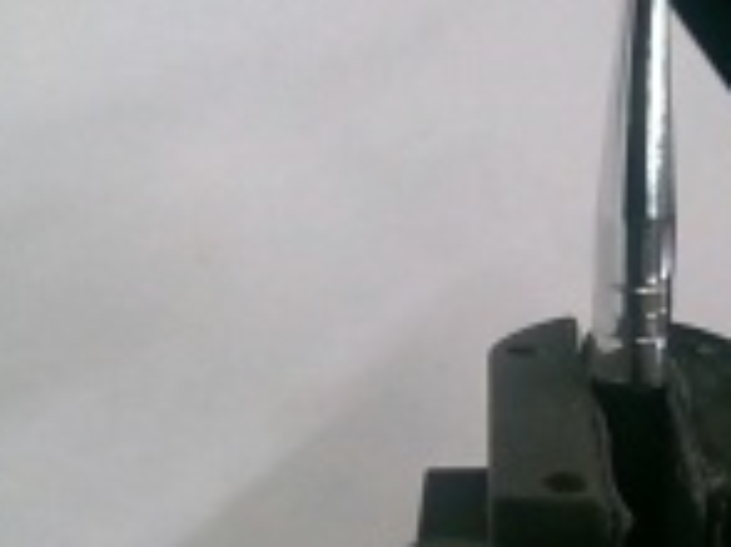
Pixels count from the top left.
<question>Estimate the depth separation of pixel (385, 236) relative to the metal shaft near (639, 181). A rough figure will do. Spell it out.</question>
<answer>sixteen centimetres</answer>
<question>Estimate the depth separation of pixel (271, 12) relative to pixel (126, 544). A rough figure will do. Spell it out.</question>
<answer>ten centimetres</answer>
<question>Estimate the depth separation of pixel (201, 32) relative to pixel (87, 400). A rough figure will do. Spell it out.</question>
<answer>seven centimetres</answer>
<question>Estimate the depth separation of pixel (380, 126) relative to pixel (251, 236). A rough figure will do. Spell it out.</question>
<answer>five centimetres</answer>
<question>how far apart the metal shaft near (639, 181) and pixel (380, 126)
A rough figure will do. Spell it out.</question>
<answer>eighteen centimetres</answer>
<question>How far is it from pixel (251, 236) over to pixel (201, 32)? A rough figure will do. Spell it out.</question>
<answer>five centimetres</answer>
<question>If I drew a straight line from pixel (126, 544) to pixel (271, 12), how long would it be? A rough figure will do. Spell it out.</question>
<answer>fourteen centimetres</answer>
